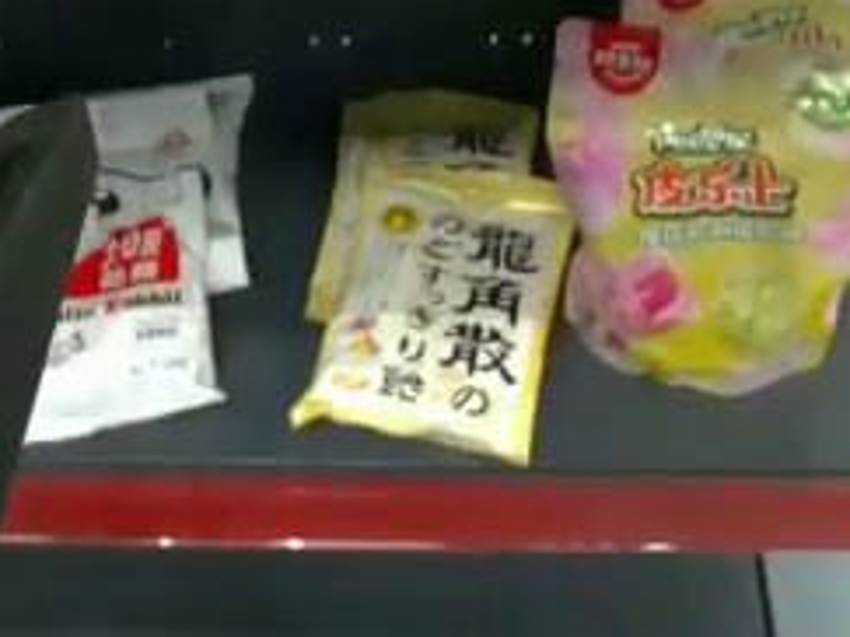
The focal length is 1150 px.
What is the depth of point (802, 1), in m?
0.61
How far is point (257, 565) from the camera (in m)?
1.00
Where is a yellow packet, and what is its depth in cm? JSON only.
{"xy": [431, 348], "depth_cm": 63.8}
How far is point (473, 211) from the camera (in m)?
0.70
